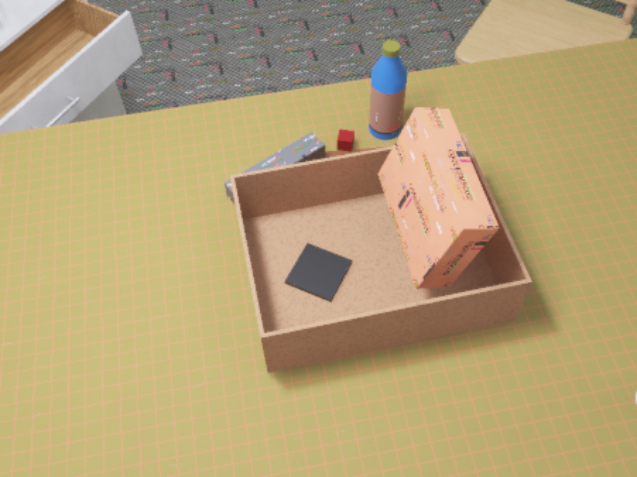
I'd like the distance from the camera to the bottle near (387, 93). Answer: 1254 mm
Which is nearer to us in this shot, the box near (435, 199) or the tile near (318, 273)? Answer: The box
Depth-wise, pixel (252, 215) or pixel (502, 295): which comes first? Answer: Pixel (502, 295)
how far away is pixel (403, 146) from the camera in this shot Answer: 1095 mm
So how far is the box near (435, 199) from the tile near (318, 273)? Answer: 262 mm
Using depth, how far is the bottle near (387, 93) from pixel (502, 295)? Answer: 425 mm
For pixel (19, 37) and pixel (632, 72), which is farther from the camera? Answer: Pixel (19, 37)
